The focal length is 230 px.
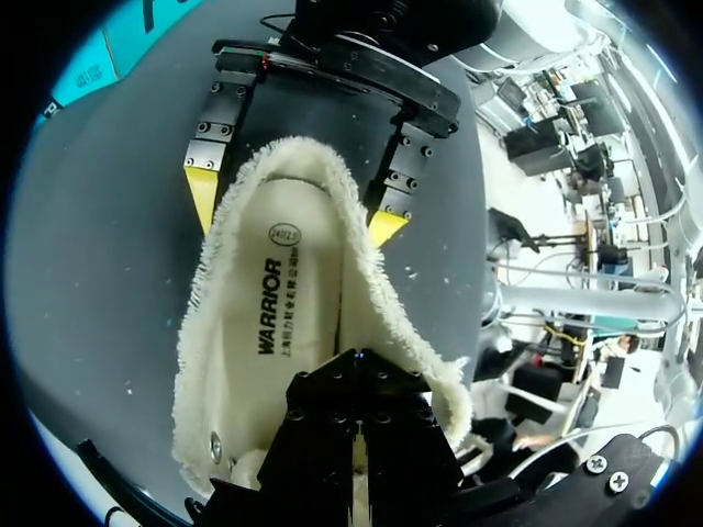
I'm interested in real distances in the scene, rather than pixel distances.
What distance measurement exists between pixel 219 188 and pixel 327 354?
0.104 m

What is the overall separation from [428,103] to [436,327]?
0.579ft

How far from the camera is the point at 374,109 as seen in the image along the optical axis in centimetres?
17.1

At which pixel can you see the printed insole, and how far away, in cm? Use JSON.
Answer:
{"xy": [288, 313], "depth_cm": 11.5}

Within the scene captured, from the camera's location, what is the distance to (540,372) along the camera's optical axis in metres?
1.303

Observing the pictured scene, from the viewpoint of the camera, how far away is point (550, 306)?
0.623 metres

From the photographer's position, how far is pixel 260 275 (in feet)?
0.359

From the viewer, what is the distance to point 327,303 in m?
0.122

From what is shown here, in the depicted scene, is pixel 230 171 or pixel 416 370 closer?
pixel 416 370

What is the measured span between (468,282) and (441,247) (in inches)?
2.13

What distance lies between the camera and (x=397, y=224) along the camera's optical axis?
124mm

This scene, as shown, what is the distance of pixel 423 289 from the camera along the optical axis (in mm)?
190

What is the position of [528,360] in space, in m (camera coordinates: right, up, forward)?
(1.592, -0.846, 1.601)

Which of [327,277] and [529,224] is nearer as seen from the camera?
[327,277]

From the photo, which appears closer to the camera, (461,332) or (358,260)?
(358,260)

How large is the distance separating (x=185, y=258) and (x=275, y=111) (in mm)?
120

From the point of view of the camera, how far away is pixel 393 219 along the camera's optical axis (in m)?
0.121

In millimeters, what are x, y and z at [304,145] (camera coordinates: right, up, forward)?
(-25, 58, 96)
